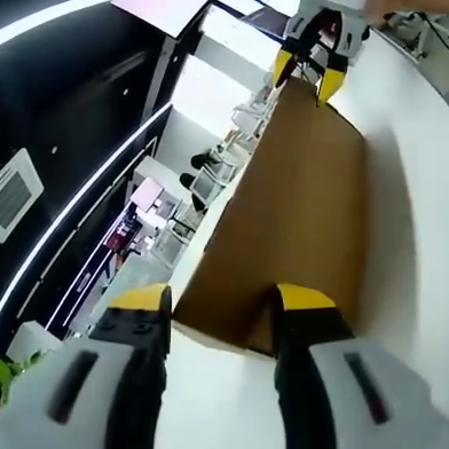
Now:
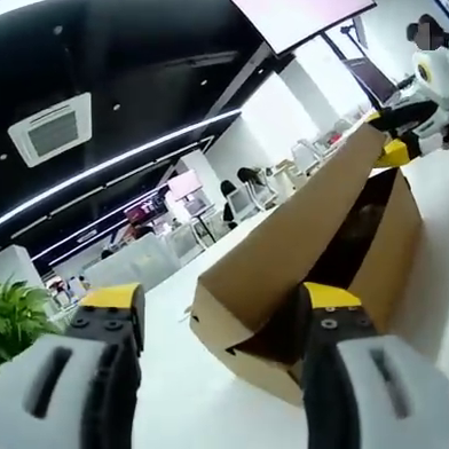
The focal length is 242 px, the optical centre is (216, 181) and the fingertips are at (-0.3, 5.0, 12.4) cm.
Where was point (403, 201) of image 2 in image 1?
[340, 130]
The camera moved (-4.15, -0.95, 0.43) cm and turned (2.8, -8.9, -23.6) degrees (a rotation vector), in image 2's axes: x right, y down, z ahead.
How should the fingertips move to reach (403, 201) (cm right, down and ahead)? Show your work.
In image 1: (340, 130)
Lens distortion: too large to triangulate
Depth by eye ≈ 23.3 cm
Right of the camera ≈ 23.2 cm
Down from the camera ≈ 2.5 cm
From the fingertips = (right, down, depth) - fingertips = (23.2, 2.5, 23.3) - (-0.3, 5.0, 12.4) = (23.5, -2.5, 10.9) cm
Is that point where the fingertips would close? no
